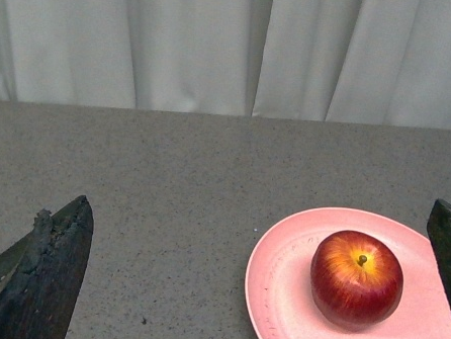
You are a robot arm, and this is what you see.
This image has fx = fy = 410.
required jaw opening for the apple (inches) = 3.0
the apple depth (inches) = 13.4
